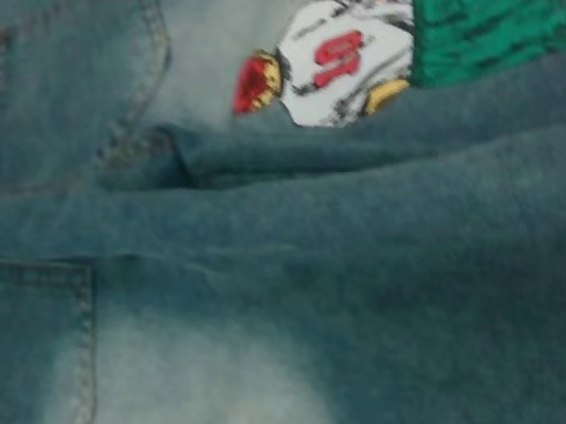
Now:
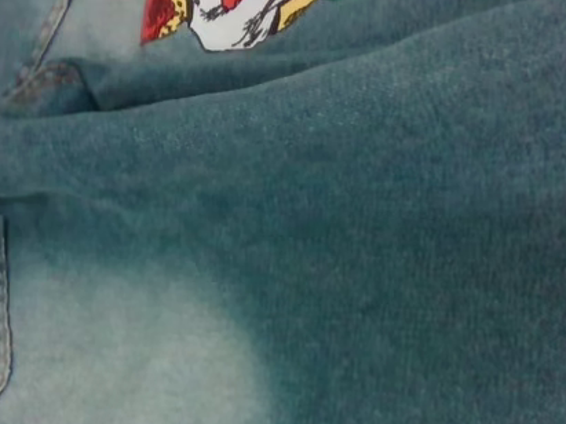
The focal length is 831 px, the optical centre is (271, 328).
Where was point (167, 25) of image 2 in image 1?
[258, 98]
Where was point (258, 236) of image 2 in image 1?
[338, 306]
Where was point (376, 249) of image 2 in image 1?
[454, 329]
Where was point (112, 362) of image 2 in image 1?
[190, 414]
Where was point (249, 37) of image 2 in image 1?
[339, 116]
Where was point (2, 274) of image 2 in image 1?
[88, 322]
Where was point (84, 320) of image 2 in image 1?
[165, 371]
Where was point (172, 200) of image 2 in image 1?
[257, 266]
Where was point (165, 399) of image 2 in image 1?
out of view
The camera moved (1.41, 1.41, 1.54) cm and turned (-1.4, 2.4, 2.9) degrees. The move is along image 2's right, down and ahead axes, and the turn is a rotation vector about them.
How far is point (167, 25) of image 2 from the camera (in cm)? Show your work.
Same point in image 1: (258, 98)
Lens distortion: small
Corrected for the turn = (258, 98) rotated by (1.4, -2.4, -2.9) degrees = (211, 77)
Disparity in y = 77 − 25 = 52 px
Pixels from centre = 77 − 328 = -251 px
Depth = (focal length × move down − pixels from centre × move ahead) ÷ disparity = (831 × 1.41 − (-251) × 1.54) ÷ 52 = (1171.71 − (-386.54)) ÷ 52 = 1558.25 ÷ 52 = 30.0 cm
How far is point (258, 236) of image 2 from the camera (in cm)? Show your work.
Same point in image 1: (338, 306)
Lens distortion: small
Corrected for the turn = (338, 306) rotated by (1.4, -2.4, -2.9) degrees = (301, 283)
Disparity in y = 283 − 236 = 47 px
Pixels from centre = 283 − 328 = -45 px
Depth = (focal length × move down − pixels from centre × move ahead) ÷ disparity = (831 × 1.41 − (-45) × 1.54) ÷ 47 = (1171.71 − (-69.3)) ÷ 47 = 1241.01 ÷ 47 = 26.4 cm
